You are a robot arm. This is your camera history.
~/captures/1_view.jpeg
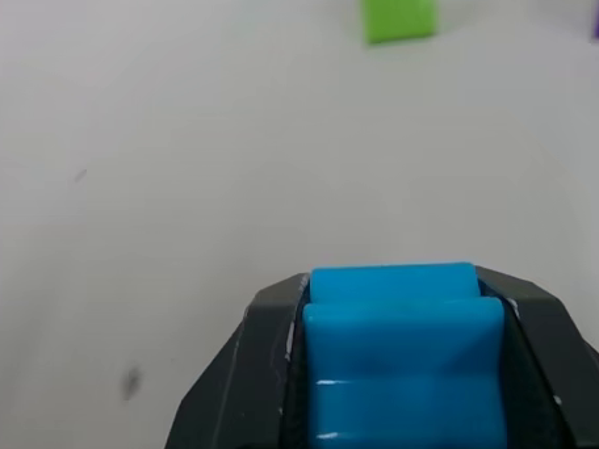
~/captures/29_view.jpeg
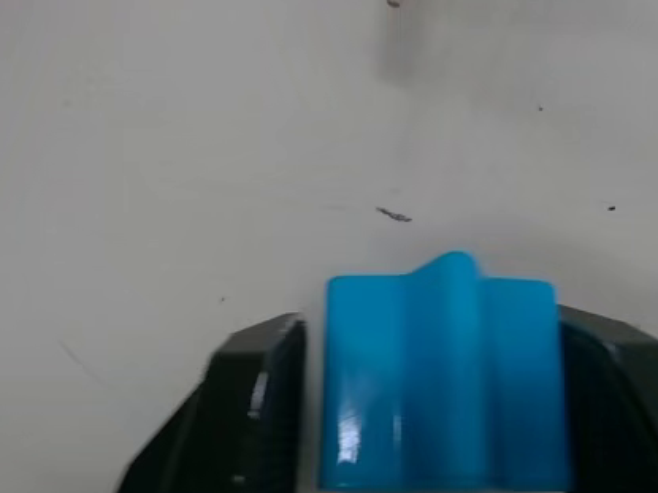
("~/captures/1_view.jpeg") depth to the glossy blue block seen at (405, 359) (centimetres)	7.1
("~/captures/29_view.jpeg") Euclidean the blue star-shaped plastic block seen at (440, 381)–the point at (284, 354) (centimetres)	2.2
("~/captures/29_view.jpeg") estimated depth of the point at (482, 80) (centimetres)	12.1
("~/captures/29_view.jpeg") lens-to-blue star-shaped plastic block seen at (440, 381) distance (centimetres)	7.8
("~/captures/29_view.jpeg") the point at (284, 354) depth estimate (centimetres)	8.6
